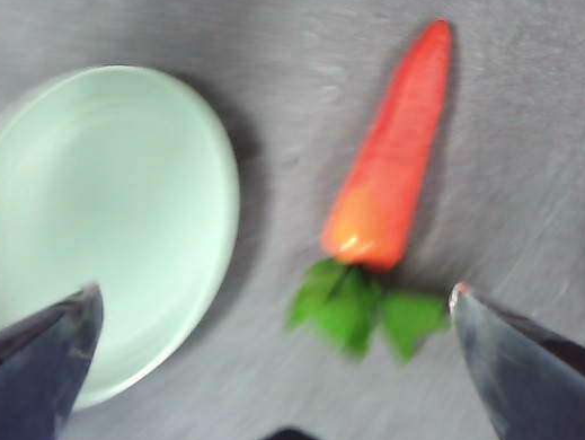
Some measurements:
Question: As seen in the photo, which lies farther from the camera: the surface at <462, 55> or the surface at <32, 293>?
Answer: the surface at <32, 293>

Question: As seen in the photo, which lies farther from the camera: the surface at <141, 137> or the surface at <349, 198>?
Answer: the surface at <141, 137>

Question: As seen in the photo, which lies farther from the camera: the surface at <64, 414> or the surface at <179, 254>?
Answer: the surface at <179, 254>

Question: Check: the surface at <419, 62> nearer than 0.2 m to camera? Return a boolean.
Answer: false

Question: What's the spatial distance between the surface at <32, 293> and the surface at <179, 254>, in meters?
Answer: 0.107 m

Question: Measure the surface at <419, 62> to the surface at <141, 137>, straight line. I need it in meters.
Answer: 0.176 m

